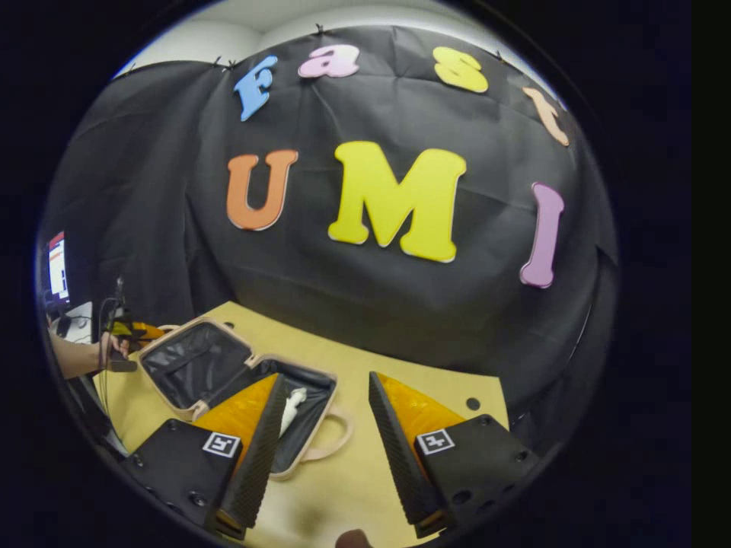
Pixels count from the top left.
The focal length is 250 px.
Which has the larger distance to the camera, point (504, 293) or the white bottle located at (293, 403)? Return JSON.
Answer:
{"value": "point (504, 293)"}
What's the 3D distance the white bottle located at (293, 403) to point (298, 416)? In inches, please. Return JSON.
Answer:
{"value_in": 1.5}
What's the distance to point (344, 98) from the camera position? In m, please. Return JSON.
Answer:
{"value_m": 0.589}
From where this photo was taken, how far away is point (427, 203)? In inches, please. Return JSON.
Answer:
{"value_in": 23.9}
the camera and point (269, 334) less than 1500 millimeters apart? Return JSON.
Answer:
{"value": true}
